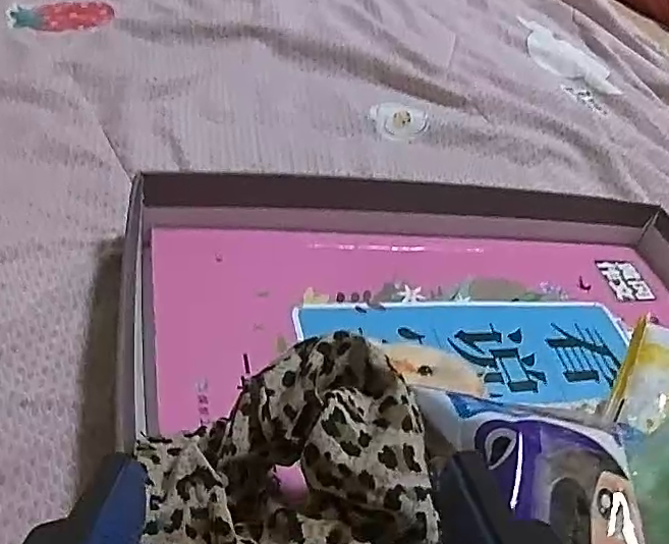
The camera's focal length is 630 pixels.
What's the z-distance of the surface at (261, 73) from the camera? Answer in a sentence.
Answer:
It's 0.381 m away.
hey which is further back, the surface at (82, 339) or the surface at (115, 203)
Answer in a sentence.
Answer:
The surface at (115, 203) is further away.
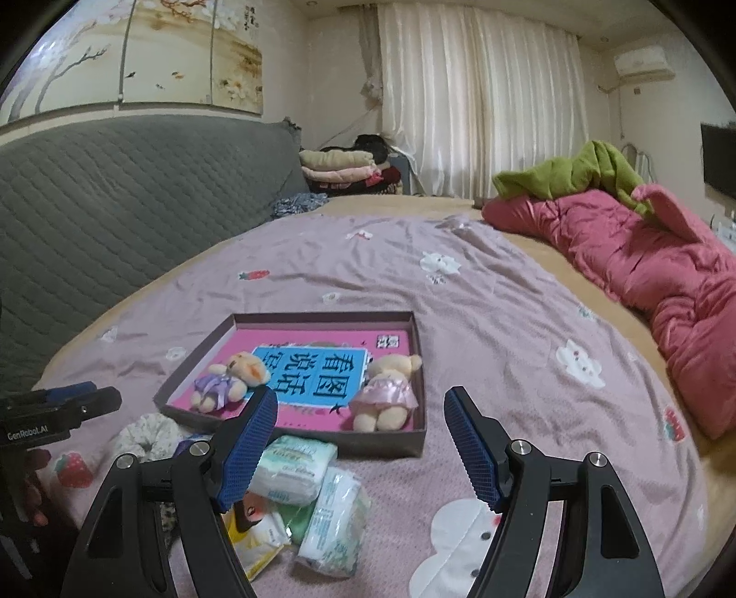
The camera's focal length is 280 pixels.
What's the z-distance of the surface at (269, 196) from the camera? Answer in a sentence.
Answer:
It's 1.348 m away.
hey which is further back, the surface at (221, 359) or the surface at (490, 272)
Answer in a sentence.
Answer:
The surface at (490, 272) is further away.
